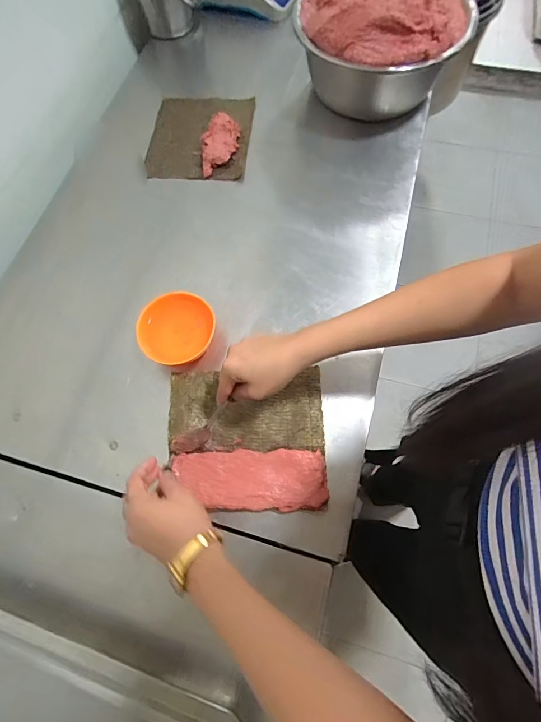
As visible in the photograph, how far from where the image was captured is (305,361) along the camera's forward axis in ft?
1.249

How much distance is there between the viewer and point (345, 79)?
1.882ft

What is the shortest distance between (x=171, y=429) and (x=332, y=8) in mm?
682

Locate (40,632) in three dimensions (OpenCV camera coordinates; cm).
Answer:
(-23.3, 27.4, 38.8)

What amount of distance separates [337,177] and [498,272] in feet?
1.296

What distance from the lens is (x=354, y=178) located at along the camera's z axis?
2.024ft

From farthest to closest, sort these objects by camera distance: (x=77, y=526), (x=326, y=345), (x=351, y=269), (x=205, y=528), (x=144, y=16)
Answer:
(x=144, y=16) > (x=351, y=269) > (x=77, y=526) > (x=326, y=345) > (x=205, y=528)

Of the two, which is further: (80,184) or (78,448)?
(80,184)

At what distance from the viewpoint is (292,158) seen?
2.074 ft

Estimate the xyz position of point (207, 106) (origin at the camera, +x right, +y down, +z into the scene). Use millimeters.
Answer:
(-118, -480, 673)

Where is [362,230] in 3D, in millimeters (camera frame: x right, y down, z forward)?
(146, -209, 579)

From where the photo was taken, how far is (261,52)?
83.8cm

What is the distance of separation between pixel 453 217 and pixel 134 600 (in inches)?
66.60

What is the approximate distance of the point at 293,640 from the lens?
27.1 cm

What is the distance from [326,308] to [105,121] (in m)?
0.901

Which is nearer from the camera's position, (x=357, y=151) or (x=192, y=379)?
(x=192, y=379)

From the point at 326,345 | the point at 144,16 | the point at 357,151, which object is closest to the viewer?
the point at 326,345

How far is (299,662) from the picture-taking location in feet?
0.845

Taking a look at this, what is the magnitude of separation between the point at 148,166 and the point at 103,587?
25.43 inches

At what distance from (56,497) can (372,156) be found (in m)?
0.709

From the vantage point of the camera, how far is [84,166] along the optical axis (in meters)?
0.622

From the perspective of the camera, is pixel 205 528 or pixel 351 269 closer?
pixel 205 528

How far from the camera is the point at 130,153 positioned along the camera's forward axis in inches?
42.13
